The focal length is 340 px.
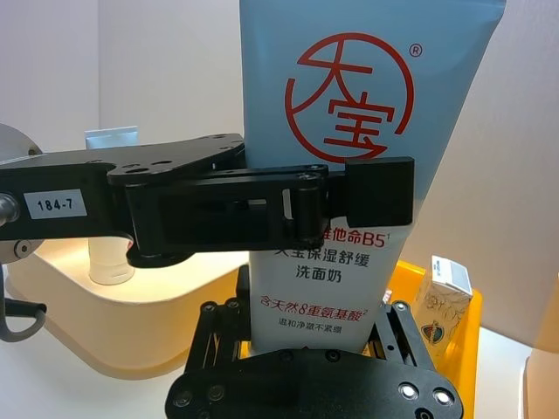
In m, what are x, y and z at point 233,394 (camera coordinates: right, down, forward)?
(-0.015, 0.059, 0.108)

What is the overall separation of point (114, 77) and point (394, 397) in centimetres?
80.2

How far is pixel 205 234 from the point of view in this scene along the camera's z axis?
91mm

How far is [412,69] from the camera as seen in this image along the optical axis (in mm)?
83

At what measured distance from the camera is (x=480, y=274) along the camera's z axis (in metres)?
0.426

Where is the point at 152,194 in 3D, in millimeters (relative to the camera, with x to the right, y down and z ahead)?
(-30, -4, 80)

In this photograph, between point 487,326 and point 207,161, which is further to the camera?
point 487,326

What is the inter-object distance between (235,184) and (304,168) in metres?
0.019

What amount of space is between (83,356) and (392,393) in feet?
0.939

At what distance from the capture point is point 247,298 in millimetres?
152

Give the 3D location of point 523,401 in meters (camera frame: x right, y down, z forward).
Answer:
(0.232, 0.184, 0.326)

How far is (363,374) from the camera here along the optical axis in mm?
114

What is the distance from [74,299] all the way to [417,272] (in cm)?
34.6

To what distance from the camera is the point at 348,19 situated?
0.263ft

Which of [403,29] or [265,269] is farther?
[265,269]

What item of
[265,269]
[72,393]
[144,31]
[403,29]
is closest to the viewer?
[403,29]

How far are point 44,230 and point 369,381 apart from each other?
11.4 centimetres

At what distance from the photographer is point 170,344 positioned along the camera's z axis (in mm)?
285

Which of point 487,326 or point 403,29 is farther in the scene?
point 487,326

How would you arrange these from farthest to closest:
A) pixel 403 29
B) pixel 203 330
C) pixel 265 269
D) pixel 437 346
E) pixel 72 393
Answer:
1. pixel 437 346
2. pixel 72 393
3. pixel 203 330
4. pixel 265 269
5. pixel 403 29

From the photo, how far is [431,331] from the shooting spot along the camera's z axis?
1.035 ft

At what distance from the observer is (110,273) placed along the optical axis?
387 millimetres
